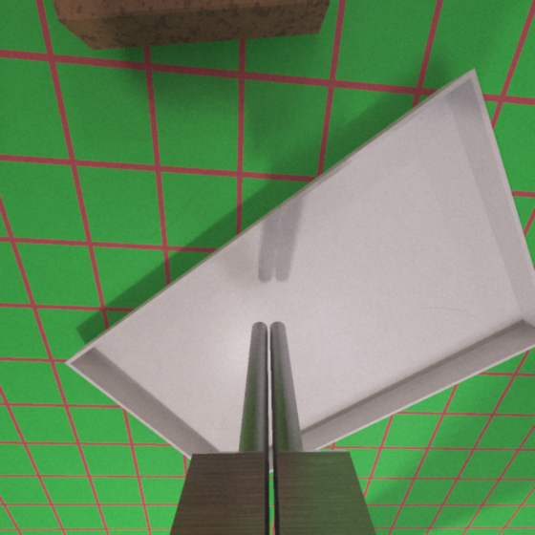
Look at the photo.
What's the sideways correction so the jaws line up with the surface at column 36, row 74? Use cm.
11.4 to the left
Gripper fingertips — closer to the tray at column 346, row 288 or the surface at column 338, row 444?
tray at column 346, row 288
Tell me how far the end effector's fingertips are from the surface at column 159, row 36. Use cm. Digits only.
15.1
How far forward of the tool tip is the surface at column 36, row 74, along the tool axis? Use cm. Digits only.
2.6
